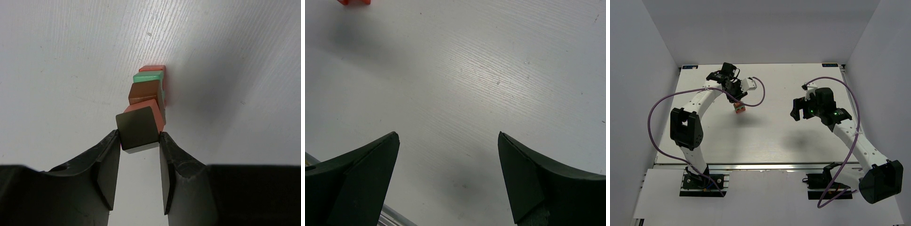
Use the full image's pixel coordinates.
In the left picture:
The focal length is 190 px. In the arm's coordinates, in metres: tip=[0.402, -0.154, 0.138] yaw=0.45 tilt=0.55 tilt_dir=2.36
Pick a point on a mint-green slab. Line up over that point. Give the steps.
Mint-green slab: pixel (147, 76)
Going straight down, the gripper lands at: (140, 135)
Offset right in the picture ≈ -0.008 m (as if seen from straight overhead; perspective puts the point's pixel right of the landing spot)
Offset up in the picture ≈ 0.036 m
Picture right, in the arm's axes = (cos(yaw), sin(yaw)) = (cos(0.45), sin(0.45)) = (0.900, 0.435)
Picture up, in the arm's axes = (-sin(yaw), cos(yaw)) = (-0.435, 0.900)
Move = offset right × picture right + offset up × picture up = -0.008 × (0.900, 0.435) + 0.036 × (-0.435, 0.900) = (-0.023, 0.029) m
New position = tip + move = (0.402, -0.154) + (-0.023, 0.029) = (0.379, -0.125) m
Distance to move = √((-0.023)² + 0.029²) = 0.037 m
Lined up already (within 0.02 m)? 0.037 ≥ 0.02, so no
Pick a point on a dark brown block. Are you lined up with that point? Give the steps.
Dark brown block: pixel (137, 125)
Going straight down, the gripper lands at: (140, 135)
Offset right in the picture ≈ 0.000 m
Offset up in the picture ≈ 0.011 m
Picture right, in the arm's axes = (cos(yaw), sin(yaw)) = (cos(0.45), sin(0.45)) = (0.900, 0.435)
Picture up, in the arm's axes = (-sin(yaw), cos(yaw)) = (-0.435, 0.900)
Move = offset right × picture right + offset up × picture up = 0.000 × (0.900, 0.435) + 0.011 × (-0.435, 0.900) = (-0.005, 0.010) m
New position = tip + move = (0.402, -0.154) + (-0.005, 0.010) = (0.397, -0.144) m
Distance to move = √((-0.005)² + 0.010²) = 0.011 m
Lined up (within 0.02 m)? 0.011 < 0.02, so yes
